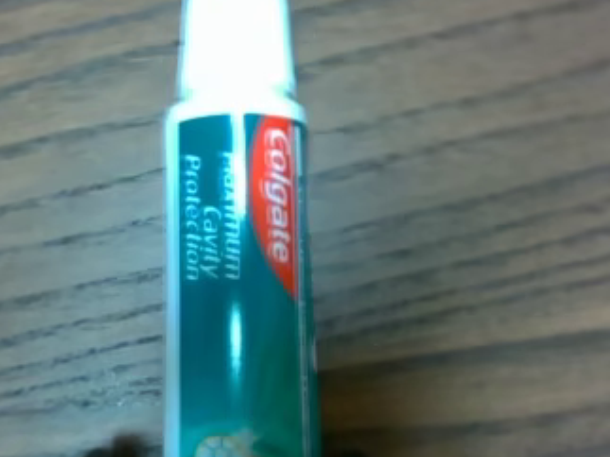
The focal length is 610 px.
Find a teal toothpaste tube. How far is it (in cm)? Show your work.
Location: (242, 414)
Endpoints: (169, 288), (308, 288)
Apparent span = 308 − 169 = 139 px
Real span ≈ 1.9 cm
Distance from the camera = focal length × real span ÷ apparent span = 610 × 1.9 ÷ 139 = 8.3 cm
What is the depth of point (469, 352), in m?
0.102
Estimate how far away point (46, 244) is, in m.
0.107
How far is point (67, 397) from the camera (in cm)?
10.3
